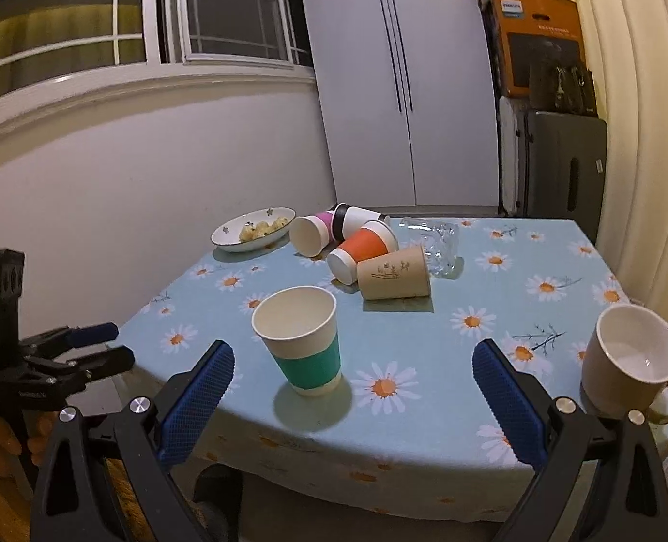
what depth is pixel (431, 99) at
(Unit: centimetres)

134.4

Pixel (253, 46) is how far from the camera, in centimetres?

107.9

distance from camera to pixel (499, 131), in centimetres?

130.1

